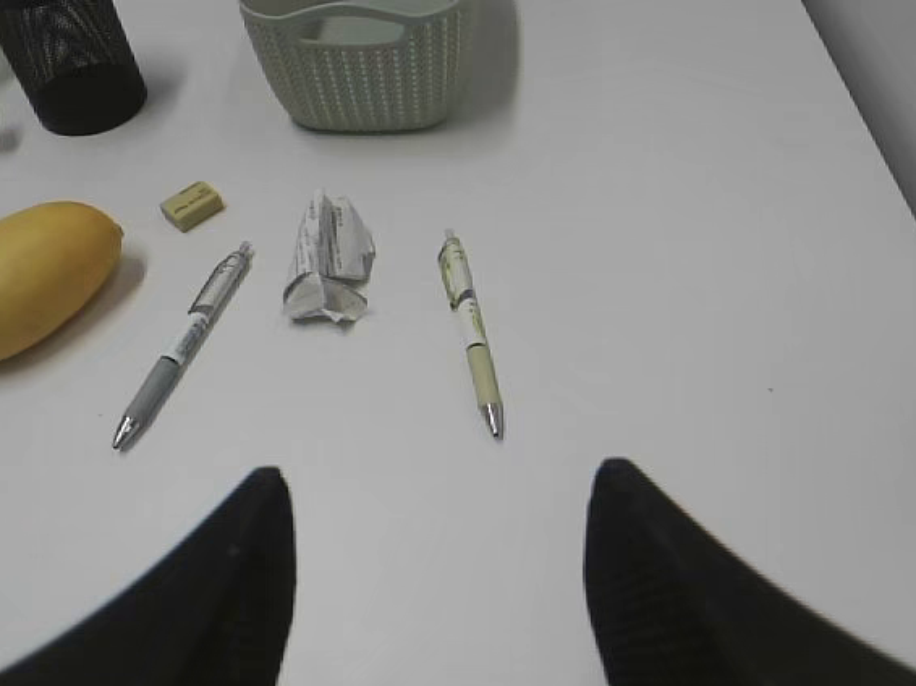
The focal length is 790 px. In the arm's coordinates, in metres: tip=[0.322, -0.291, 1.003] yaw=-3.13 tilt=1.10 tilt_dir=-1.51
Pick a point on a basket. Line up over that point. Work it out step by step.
Basket: pixel (373, 65)
Spot straight below the gripper: below the image
Error right in the image ≈ -0.050 m
Error up in the image ≈ 0.387 m
Image right, in the arm's axes = (cos(yaw), sin(yaw)) = (cos(-3.13), sin(-3.13)) = (-1.000, -0.012)
Image up, in the arm's axes = (-sin(yaw), cos(yaw)) = (0.012, -1.000)
Move = error right × image right + error up × image up = -0.050 × (-1.000, -0.012) + 0.387 × (0.012, -1.000) = (0.055, -0.386) m
New position = tip + move = (0.322, -0.291) + (0.055, -0.386) = (0.377, -0.677) m
Length of the move = √(0.055² + (-0.386)²) = 0.390 m
Lined up before moving (within 0.02 m)? 0.390 ≥ 0.02, so no
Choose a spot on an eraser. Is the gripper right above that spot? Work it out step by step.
Eraser: pixel (196, 203)
Spot straight below the gripper: below the image
Error right in the image ≈ -0.163 m
Error up in the image ≈ 0.327 m
Image right, in the arm's axes = (cos(yaw), sin(yaw)) = (cos(-3.13), sin(-3.13)) = (-1.000, -0.012)
Image up, in the arm's axes = (-sin(yaw), cos(yaw)) = (0.012, -1.000)
Move = error right × image right + error up × image up = -0.163 × (-1.000, -0.012) + 0.327 × (0.012, -1.000) = (0.167, -0.325) m
New position = tip + move = (0.322, -0.291) + (0.167, -0.325) = (0.489, -0.616) m
Length of the move = √(0.167² + (-0.325)²) = 0.365 m
Lined up (within 0.02 m)? 0.365 ≥ 0.02, so no
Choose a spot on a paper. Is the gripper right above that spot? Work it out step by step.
Paper: pixel (334, 258)
Spot straight below the gripper: below the image
Error right in the image ≈ -0.072 m
Error up in the image ≈ 0.264 m
Image right, in the arm's axes = (cos(yaw), sin(yaw)) = (cos(-3.13), sin(-3.13)) = (-1.000, -0.012)
Image up, in the arm's axes = (-sin(yaw), cos(yaw)) = (0.012, -1.000)
Move = error right × image right + error up × image up = -0.072 × (-1.000, -0.012) + 0.264 × (0.012, -1.000) = (0.075, -0.263) m
New position = tip + move = (0.322, -0.291) + (0.075, -0.263) = (0.397, -0.554) m
Length of the move = √(0.075² + (-0.263)²) = 0.273 m
Lined up (within 0.02 m)? 0.273 ≥ 0.02, so no
